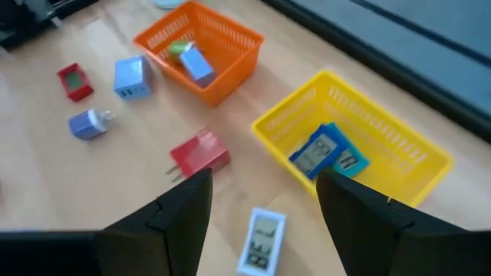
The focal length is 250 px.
Which is closer to the gripper's fingertips, the small white digital clock or the yellow bin located at (410, 165)?
small white digital clock

To get to the blue block located at (133, 70), must the yellow bin located at (410, 165) move right or left in the picture?
left

Say left or right: where is the gripper relative to the orange bin located at (229, 42) in the picture?
right

If someone dragged the blue block located at (133, 70) to the small white digital clock, would that drag bring the object closer to the camera or farther from it?
closer

To put the orange bin located at (229, 42) at the small white digital clock, which way in the frame must it move? Answer with up or down.
down

Looking at the photo, should the gripper move up or down to decrease its distance from the blue block located at (133, 70)?
up

Does a 70cm forward stroke of the gripper leave the fingertips short of the orange bin located at (229, 42)? Yes or no?
no

